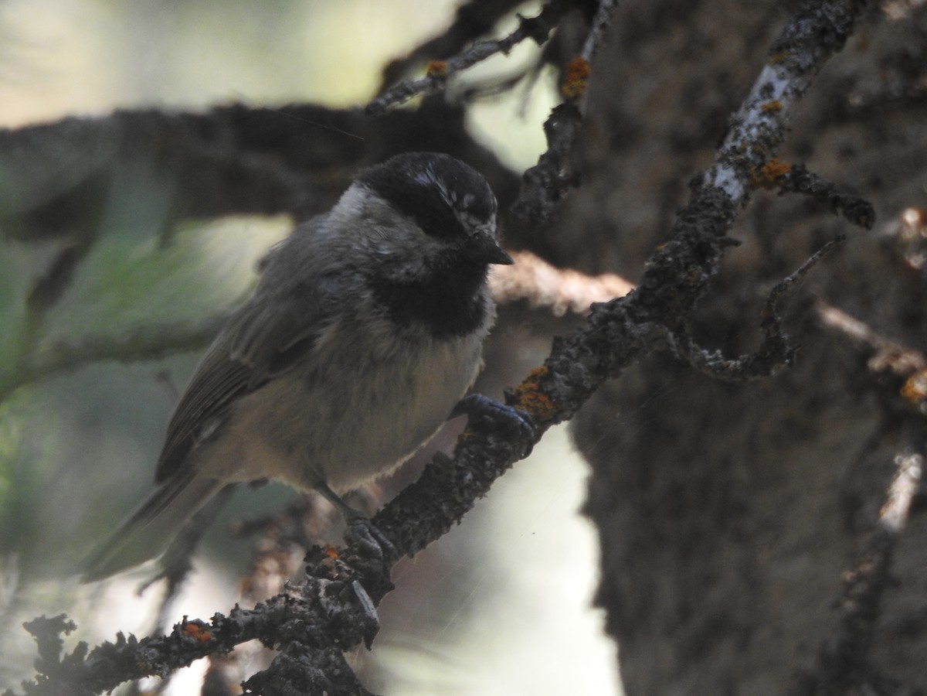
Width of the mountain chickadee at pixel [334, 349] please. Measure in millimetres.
47
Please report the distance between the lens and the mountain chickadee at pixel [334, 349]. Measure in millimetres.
263
